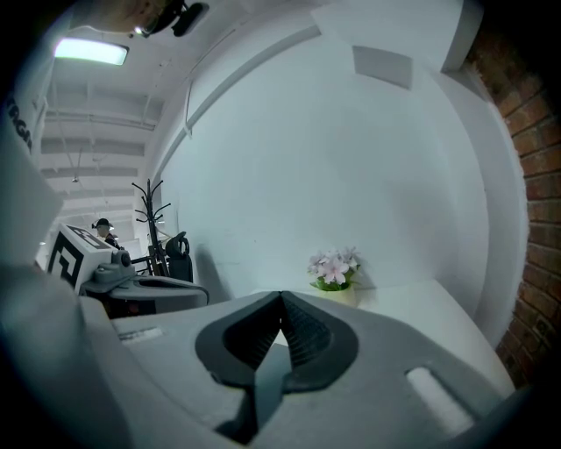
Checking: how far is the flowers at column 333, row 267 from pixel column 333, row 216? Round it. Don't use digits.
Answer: Twenty-one centimetres.
